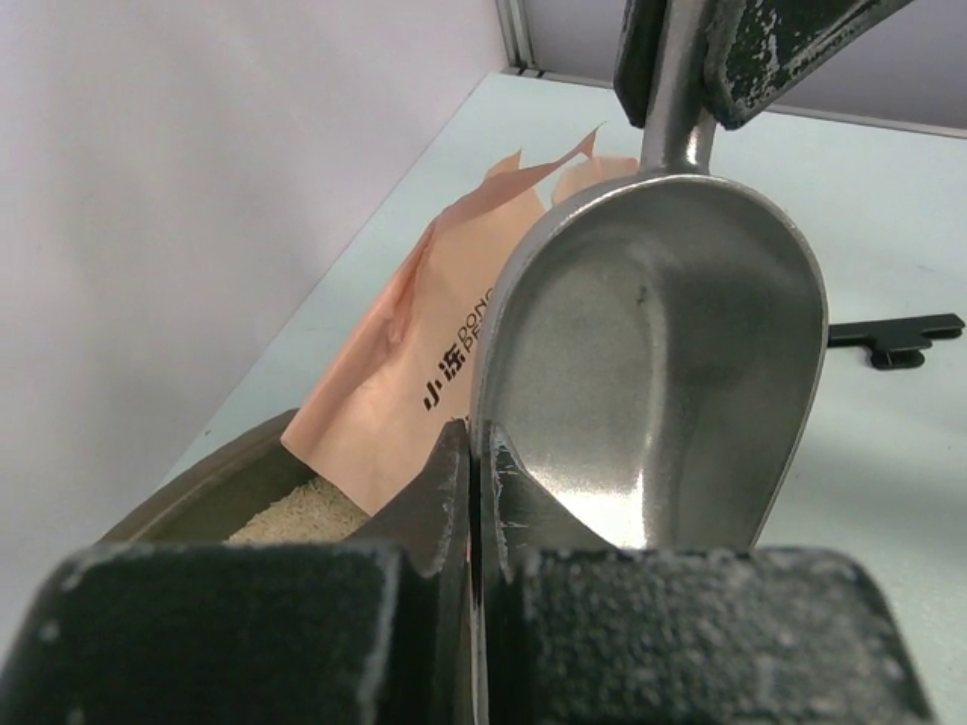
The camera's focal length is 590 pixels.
Is the grey metal scoop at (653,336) found on the right side of the jaws from the camera's view? True or false?

True

Estimate the left/right move needed to align the gripper with the salmon-pink bag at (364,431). No need to be exact. Spell it out.

Left five centimetres

Ignoring left-right and up-down, how far ahead of the fingers along the gripper's pointing direction is the grey metal scoop? No need to be exact. Spell it out.

Three centimetres

How far away along the pointing direction is the salmon-pink bag from the gripper fingertips? No need to be exact. Spell it out.

Five centimetres

